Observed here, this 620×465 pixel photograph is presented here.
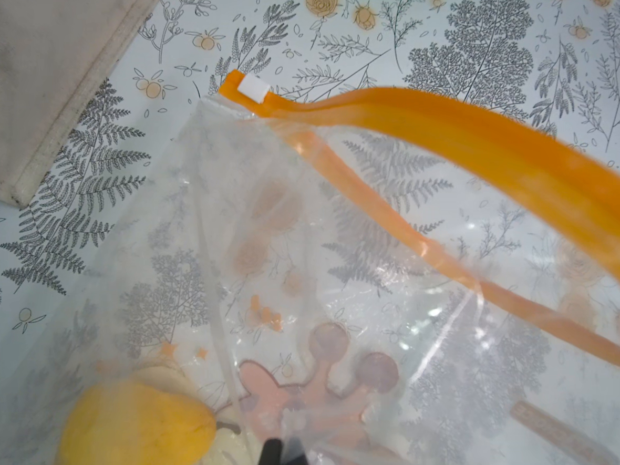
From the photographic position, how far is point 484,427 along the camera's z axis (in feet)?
0.824

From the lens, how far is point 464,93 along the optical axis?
1.042 ft

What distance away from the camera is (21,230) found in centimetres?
23.7

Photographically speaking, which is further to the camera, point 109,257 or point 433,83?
point 433,83

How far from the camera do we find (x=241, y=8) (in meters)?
0.306

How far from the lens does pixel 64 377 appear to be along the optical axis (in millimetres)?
221

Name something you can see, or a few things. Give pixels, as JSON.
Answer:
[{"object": "yellow pear", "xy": [122, 460]}]

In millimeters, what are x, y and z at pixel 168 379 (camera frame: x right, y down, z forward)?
(-96, 92, 225)

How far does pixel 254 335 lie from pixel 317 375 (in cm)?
5.0

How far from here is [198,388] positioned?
0.226 meters

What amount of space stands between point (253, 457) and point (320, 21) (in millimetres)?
321

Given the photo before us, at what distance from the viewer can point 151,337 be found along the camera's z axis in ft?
0.767

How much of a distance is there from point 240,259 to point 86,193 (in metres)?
0.125

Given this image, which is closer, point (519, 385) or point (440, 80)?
point (519, 385)

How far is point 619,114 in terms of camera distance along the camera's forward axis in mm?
336

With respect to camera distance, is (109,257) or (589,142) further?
(589,142)

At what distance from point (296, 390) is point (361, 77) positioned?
0.237 metres

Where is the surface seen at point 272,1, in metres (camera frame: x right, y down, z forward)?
(-0.034, -0.183, 0.312)
